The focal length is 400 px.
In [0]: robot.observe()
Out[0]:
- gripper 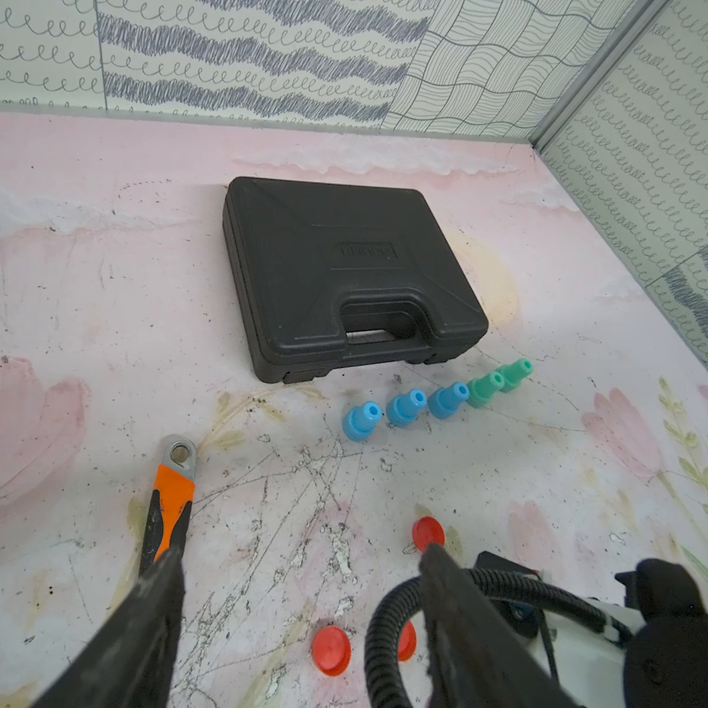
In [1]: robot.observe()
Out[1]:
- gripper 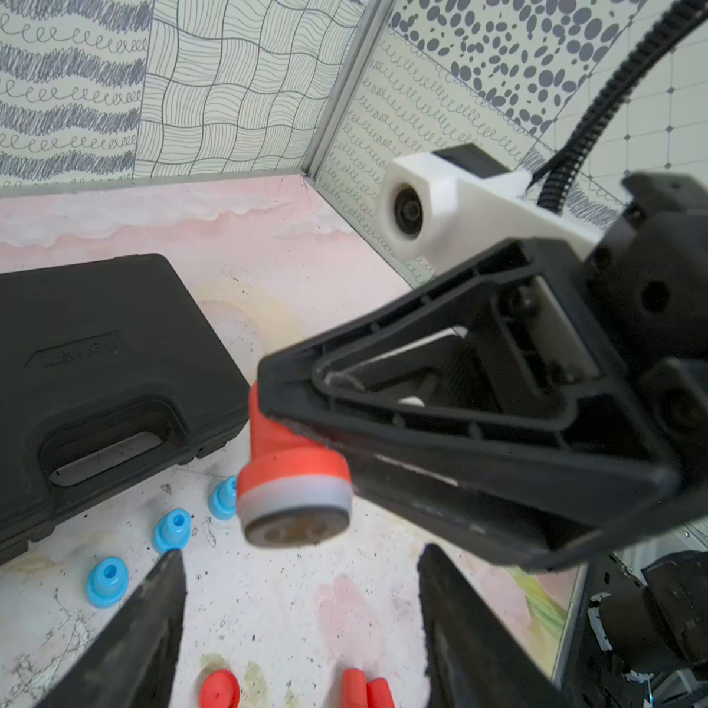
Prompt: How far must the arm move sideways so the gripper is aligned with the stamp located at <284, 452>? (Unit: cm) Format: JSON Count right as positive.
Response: {"right_cm": -0.4}

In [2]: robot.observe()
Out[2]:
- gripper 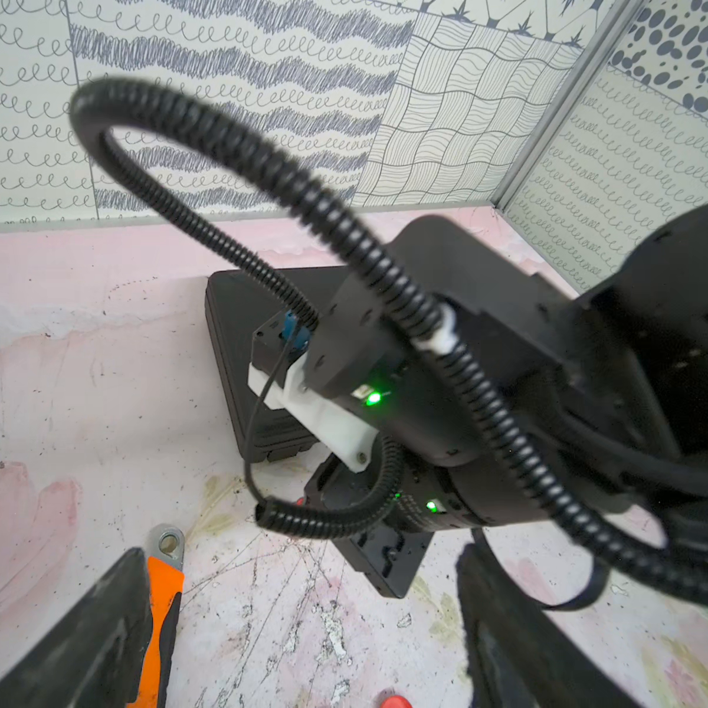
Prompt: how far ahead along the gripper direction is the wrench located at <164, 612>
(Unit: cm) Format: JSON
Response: {"answer_cm": 10.5}

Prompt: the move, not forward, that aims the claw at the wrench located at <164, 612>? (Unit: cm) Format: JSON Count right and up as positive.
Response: {"right_cm": -9.6, "up_cm": -19.1}

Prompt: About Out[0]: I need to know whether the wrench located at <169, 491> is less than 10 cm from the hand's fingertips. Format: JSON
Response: {"answer": false}

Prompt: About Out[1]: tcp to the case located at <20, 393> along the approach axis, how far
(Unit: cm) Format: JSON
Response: {"answer_cm": 15.9}

